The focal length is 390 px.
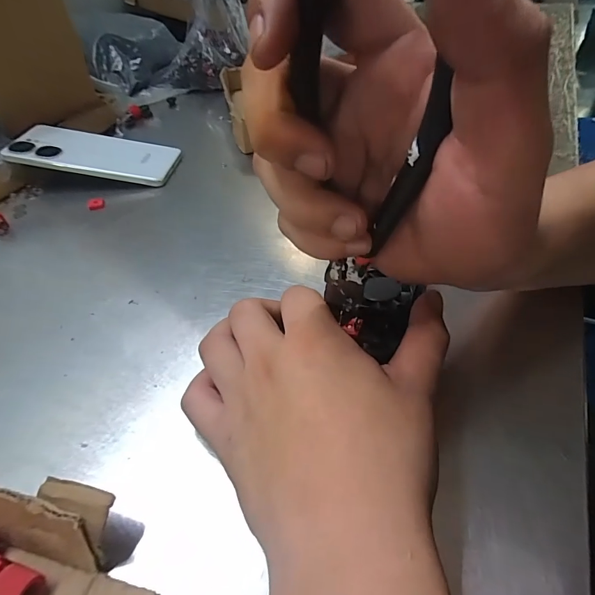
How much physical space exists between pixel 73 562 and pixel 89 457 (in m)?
0.24

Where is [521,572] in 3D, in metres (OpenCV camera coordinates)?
(0.136, 0.167, 0.236)

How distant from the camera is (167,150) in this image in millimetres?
443

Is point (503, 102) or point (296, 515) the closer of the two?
point (503, 102)

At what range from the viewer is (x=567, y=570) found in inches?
9.14

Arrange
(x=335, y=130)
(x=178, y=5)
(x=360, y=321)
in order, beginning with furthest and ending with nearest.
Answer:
1. (x=178, y=5)
2. (x=360, y=321)
3. (x=335, y=130)

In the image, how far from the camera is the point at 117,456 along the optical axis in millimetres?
398

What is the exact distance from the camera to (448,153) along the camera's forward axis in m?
0.12

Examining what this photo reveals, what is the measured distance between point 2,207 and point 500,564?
515 mm

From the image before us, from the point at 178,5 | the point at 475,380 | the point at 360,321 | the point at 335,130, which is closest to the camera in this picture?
the point at 335,130

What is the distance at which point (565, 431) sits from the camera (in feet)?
0.88

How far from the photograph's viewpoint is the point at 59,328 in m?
0.40

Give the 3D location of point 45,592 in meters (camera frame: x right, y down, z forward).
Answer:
(-0.100, 0.117, 0.157)

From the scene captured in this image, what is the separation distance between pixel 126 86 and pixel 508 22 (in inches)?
24.93

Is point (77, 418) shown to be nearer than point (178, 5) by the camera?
Yes

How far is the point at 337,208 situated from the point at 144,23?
704mm

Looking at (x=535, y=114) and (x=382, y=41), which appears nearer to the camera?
(x=535, y=114)

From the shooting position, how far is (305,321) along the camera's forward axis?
18.4 cm

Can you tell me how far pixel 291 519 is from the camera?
132 millimetres

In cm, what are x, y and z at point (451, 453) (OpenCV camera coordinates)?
(11.6, 11.7, 29.1)

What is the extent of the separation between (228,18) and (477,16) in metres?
0.61

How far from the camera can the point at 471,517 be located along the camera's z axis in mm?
267

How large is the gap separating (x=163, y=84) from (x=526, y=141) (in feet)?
2.10
